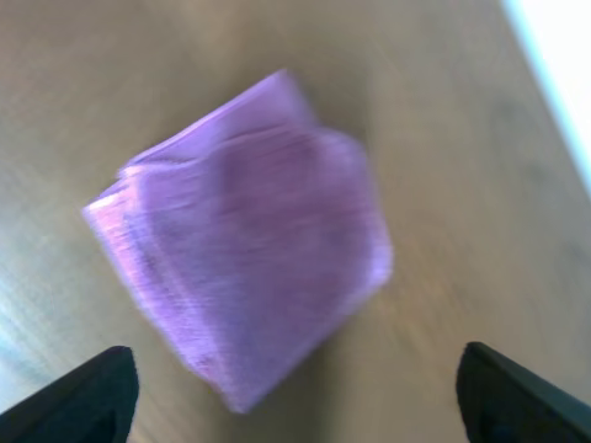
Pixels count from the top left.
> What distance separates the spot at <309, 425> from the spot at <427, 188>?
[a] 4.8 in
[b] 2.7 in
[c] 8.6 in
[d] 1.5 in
[c]
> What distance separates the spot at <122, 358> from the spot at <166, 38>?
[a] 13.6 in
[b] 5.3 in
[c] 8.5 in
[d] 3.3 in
[c]
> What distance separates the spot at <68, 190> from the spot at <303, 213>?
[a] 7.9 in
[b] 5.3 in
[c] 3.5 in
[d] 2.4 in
[b]
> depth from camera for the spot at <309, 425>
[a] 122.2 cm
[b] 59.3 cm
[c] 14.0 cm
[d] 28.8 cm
[d]
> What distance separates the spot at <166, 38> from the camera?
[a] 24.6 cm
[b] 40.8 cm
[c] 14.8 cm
[a]
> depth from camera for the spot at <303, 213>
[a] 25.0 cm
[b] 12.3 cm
[a]
